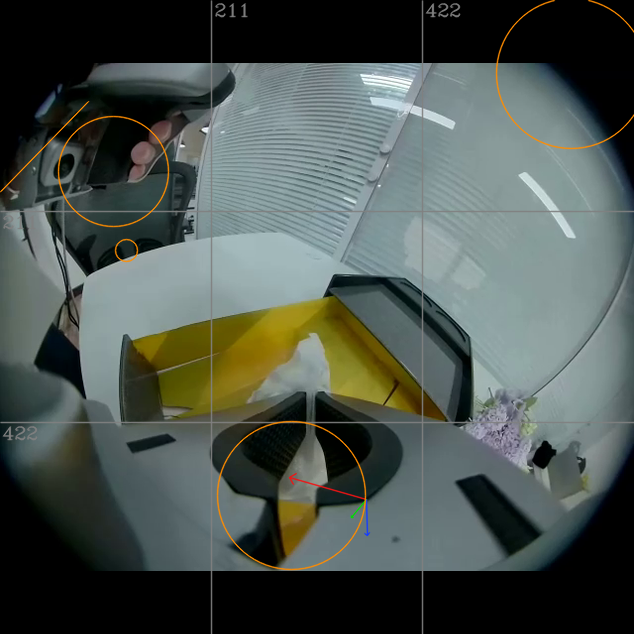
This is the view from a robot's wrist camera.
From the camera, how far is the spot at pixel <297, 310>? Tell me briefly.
Close to 16.5 cm.

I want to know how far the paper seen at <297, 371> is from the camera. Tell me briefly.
The depth is 11.5 cm.

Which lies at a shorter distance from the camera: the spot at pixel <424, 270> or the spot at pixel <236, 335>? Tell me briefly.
The spot at pixel <236, 335> is nearer.

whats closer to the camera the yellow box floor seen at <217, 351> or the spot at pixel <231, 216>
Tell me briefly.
The yellow box floor seen at <217, 351> is closest.

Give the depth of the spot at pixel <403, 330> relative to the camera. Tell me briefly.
Roughly 17.9 cm from the viewpoint.

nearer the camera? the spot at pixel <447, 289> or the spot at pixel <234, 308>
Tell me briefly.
That's the spot at pixel <234, 308>.

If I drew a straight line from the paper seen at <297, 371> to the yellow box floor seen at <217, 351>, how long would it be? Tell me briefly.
Best guess: 8.5 cm.

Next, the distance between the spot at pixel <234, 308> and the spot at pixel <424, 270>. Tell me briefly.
I get 48.3 cm.

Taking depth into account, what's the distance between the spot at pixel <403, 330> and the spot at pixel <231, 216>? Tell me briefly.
They're about 90.1 cm apart.

